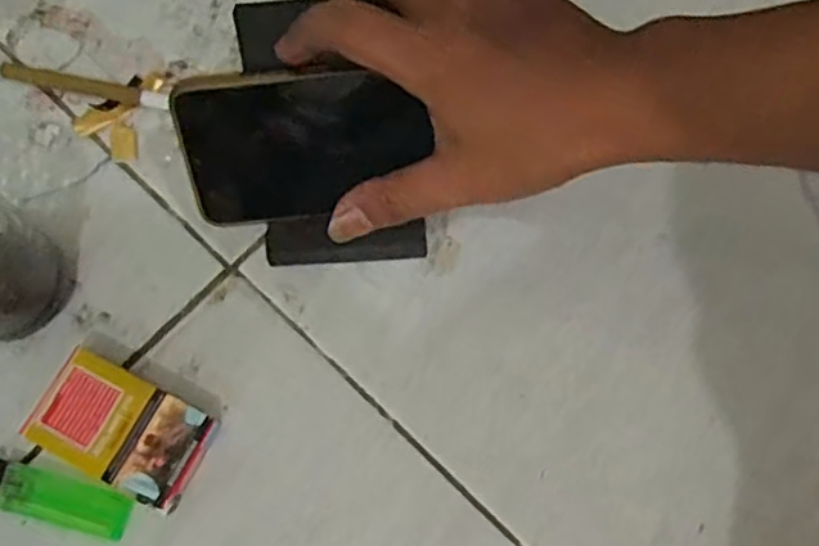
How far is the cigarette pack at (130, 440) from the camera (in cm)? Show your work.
Opposite edges: (46, 391), (196, 470)
Actual size ≈ 8.6 cm
Apparent size = √((196 - 46)² + (470 - 391)²) = 170 px
Focal length ≈ 760 px
Distance = focal length · actual size / apparent size = 760 · 8.6 / 170 = 38.4 cm
